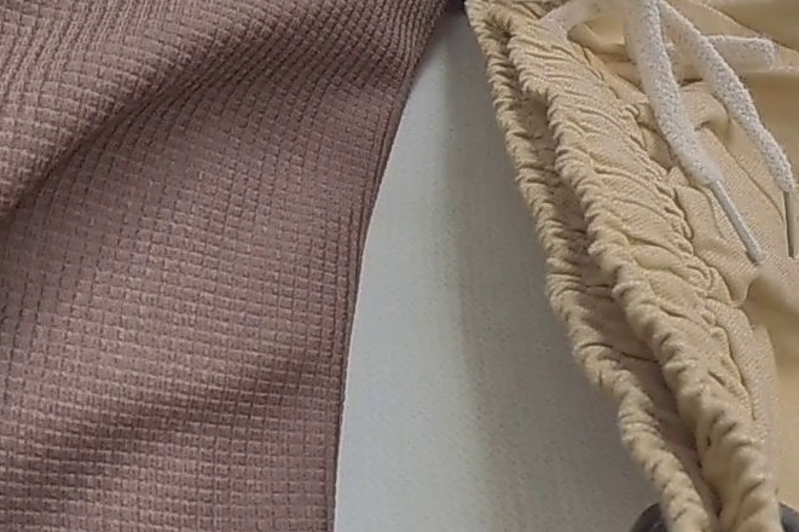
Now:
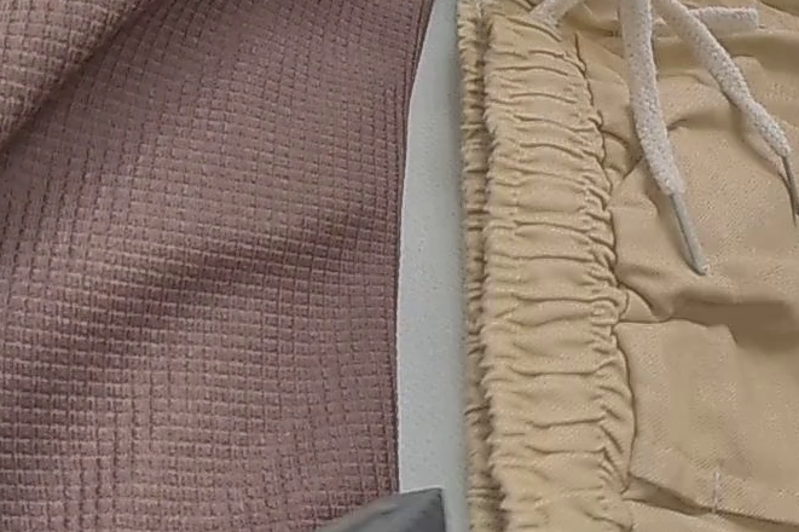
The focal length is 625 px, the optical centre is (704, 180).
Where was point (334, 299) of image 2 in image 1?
[271, 448]
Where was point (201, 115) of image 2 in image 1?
[140, 251]
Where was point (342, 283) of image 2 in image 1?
[281, 431]
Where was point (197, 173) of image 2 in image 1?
[134, 315]
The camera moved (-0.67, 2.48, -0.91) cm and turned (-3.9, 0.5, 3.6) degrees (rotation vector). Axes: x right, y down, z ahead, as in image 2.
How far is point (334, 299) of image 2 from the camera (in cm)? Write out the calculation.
In image 1: (271, 448)
Lens distortion: too large to triangulate
Estimated depth ≈ 10.8 cm
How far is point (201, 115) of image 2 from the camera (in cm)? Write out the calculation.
In image 1: (140, 251)
Lens distortion: too large to triangulate
Estimated depth ≈ 9.6 cm
